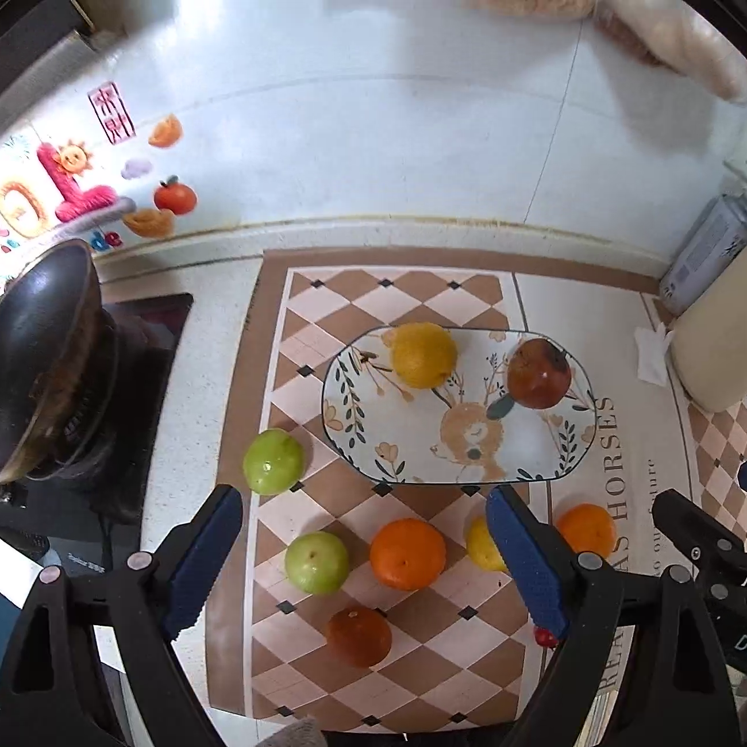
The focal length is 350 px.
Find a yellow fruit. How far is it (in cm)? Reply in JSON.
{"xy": [424, 354], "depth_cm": 30.4}
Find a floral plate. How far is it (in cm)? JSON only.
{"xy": [399, 434], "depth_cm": 33.1}
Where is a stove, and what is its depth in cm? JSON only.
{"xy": [73, 515], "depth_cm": 30.9}
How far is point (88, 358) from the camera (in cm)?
26.5
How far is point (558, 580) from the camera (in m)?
0.064
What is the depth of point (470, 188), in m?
0.350
